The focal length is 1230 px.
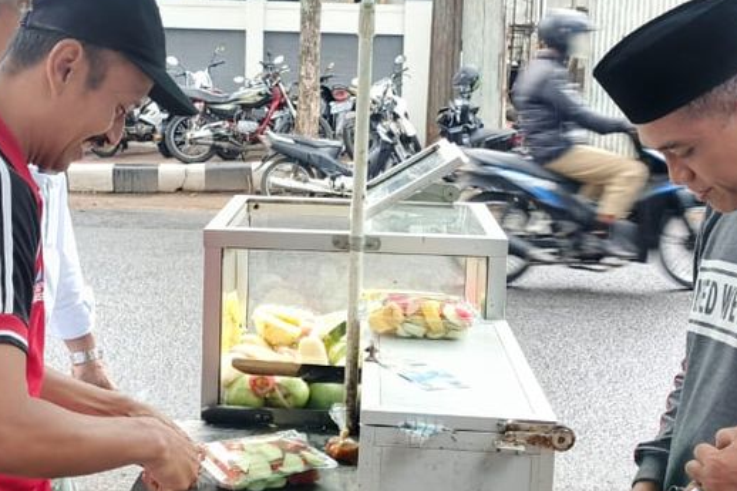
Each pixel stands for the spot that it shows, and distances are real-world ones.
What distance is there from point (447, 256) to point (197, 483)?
0.79m

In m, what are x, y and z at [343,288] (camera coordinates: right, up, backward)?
(-0.06, -0.10, -2.81)

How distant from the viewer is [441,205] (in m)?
3.09

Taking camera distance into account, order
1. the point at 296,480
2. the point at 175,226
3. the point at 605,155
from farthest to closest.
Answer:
1. the point at 175,226
2. the point at 605,155
3. the point at 296,480

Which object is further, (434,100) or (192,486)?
(434,100)

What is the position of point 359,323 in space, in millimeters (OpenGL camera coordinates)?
(-19, -154, -2412)

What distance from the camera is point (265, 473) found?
7.09 ft

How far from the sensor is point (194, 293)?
7625mm

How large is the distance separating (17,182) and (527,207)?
687 centimetres

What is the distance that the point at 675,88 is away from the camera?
6.42ft

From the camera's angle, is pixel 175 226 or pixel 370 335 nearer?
pixel 370 335

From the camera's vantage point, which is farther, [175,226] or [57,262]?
[175,226]

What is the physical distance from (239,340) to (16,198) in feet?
3.43

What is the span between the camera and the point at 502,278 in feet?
8.67

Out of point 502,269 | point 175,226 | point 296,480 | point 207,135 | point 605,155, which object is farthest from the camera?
point 207,135

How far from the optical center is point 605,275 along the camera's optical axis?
8.69 meters

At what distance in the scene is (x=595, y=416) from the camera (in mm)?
5581

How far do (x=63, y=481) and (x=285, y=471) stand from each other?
86 centimetres

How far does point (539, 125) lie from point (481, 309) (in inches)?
230

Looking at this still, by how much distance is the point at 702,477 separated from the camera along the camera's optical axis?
1.94 meters

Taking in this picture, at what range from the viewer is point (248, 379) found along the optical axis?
266cm

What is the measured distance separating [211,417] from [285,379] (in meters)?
0.18

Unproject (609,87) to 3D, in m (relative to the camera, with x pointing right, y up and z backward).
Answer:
(0.40, 0.26, -2.08)
